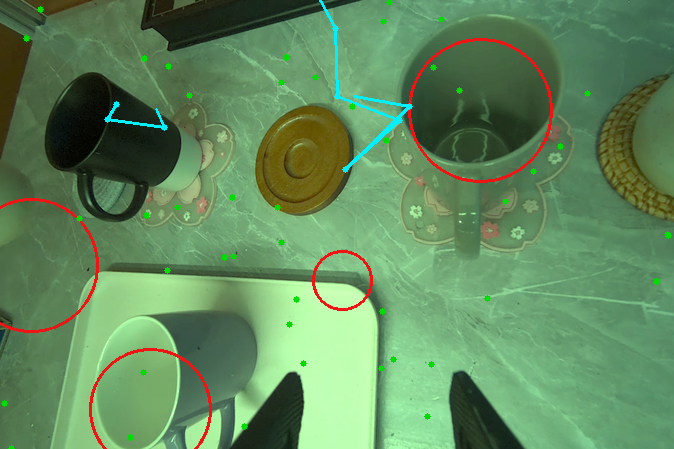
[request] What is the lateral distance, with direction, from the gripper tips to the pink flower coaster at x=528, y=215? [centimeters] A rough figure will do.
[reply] 13 cm right
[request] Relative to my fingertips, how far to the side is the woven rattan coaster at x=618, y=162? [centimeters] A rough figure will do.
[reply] 19 cm right
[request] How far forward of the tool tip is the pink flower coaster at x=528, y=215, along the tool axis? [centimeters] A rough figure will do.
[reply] About 15 cm
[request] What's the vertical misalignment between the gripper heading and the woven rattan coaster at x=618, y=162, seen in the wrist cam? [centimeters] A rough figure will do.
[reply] 3 cm up
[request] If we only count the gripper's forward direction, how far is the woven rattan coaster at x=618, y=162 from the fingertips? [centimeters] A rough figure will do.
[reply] About 15 cm
